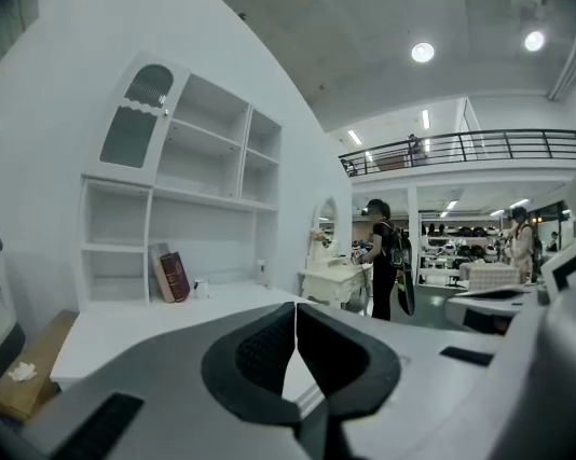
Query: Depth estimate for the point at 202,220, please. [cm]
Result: 88.6cm.
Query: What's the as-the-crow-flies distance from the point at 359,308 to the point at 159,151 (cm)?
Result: 291.3cm.
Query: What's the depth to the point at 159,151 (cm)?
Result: 51.5cm.
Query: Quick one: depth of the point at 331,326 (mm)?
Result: 77mm.
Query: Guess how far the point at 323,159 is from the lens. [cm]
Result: 184.3cm.
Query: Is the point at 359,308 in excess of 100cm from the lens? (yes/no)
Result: Yes.
